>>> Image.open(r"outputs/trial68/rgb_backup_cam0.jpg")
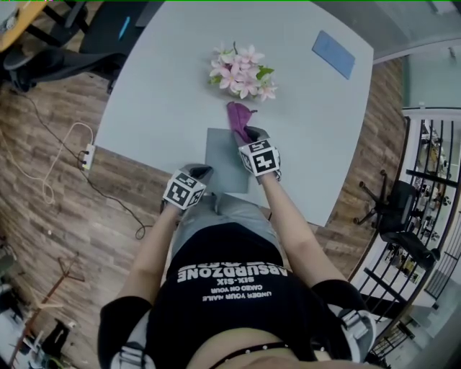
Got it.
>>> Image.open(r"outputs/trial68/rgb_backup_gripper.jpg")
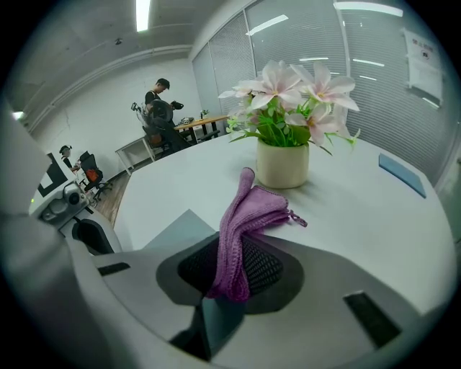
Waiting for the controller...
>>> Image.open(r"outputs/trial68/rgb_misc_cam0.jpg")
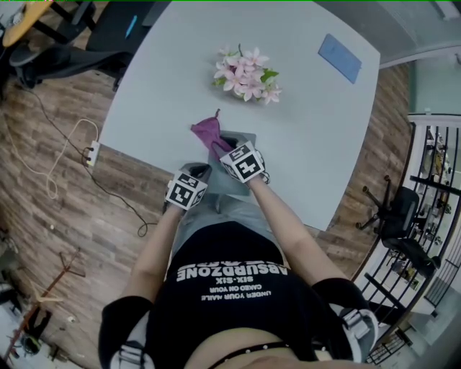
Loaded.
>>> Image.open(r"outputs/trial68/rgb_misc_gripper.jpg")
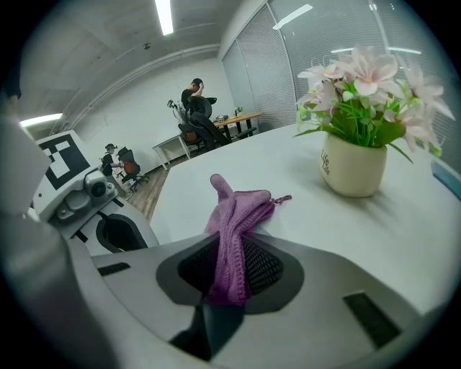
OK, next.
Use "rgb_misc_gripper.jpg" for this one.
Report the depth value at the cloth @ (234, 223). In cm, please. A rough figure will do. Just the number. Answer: 10
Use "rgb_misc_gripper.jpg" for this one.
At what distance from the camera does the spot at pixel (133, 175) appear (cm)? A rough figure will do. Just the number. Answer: 242
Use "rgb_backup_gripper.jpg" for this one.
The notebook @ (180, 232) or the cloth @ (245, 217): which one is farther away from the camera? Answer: notebook
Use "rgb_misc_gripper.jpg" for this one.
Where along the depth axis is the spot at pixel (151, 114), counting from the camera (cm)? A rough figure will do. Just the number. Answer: 247
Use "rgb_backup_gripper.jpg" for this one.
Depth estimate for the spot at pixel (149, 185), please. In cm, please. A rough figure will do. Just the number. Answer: 27
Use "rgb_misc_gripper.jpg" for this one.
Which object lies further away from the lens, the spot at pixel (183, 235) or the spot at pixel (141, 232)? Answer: spot at pixel (183, 235)
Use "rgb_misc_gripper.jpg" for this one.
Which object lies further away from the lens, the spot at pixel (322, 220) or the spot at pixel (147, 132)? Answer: spot at pixel (147, 132)
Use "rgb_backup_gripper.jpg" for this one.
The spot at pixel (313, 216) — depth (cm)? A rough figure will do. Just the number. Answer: 14
